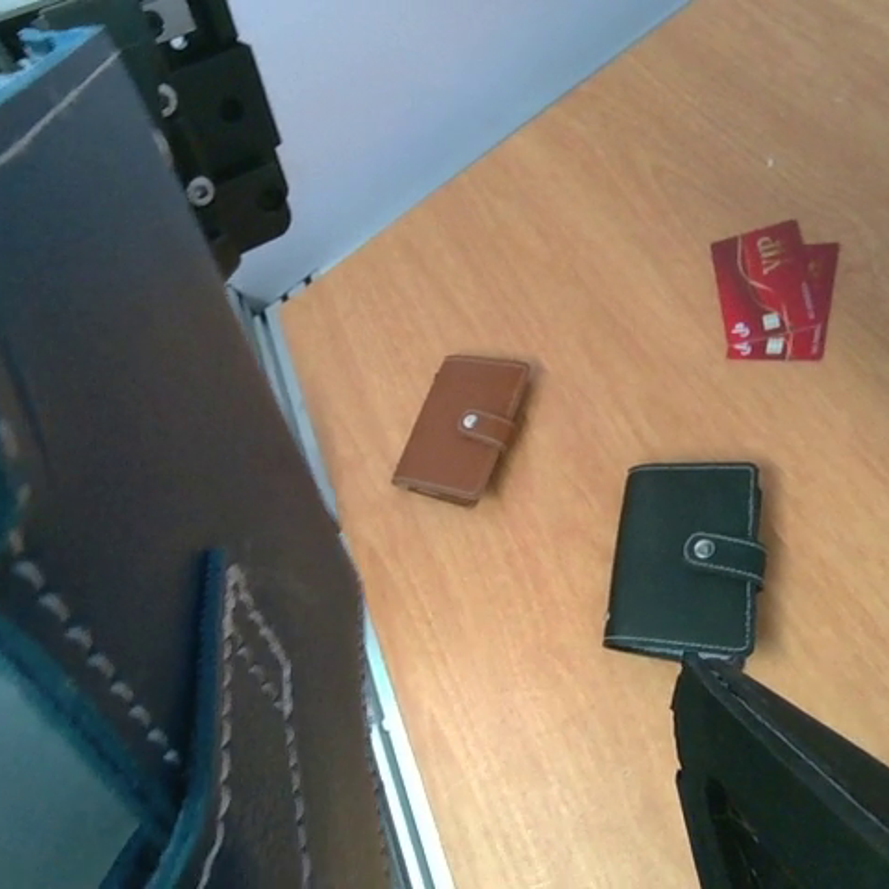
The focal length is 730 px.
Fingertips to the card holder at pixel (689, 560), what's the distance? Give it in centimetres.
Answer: Around 32.1 centimetres.
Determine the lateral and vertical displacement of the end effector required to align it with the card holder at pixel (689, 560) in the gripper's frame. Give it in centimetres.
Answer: Right by 14.0 centimetres; down by 15.2 centimetres.
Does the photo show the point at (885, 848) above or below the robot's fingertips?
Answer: Below.
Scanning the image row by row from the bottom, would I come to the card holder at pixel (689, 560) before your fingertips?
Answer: No.
